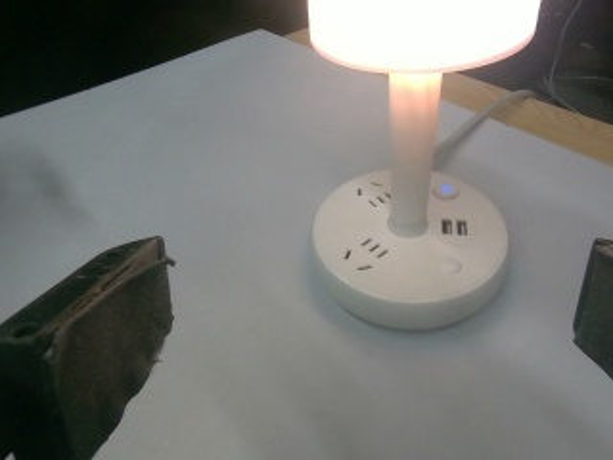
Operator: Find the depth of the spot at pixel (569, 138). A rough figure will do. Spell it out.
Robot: Thirty-seven centimetres.
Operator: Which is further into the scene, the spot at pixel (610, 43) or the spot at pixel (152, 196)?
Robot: The spot at pixel (610, 43).
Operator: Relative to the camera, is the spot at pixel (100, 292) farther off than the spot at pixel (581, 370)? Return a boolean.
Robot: False
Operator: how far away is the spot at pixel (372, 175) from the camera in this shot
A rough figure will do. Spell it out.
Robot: Twenty-nine centimetres.
